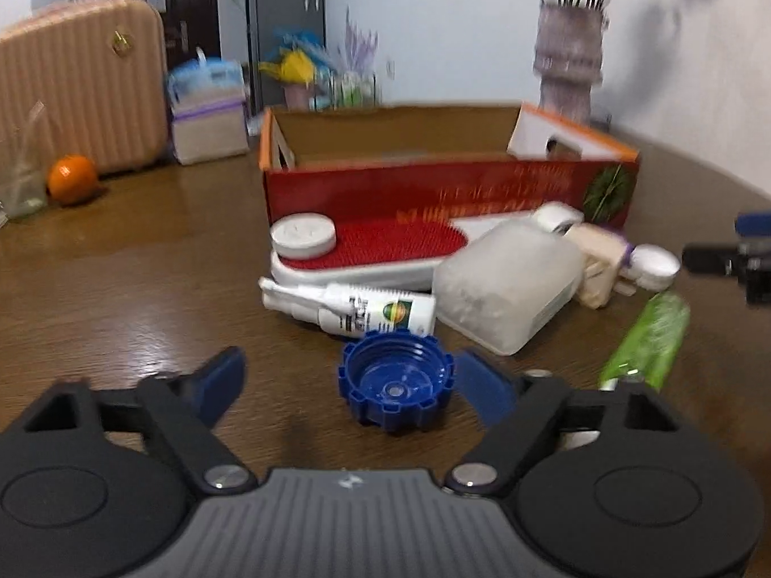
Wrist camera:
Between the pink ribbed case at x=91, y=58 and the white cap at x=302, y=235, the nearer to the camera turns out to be the white cap.
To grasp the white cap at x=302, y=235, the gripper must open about 4.0 centimeters.
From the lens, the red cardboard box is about 27.8 centimeters away.
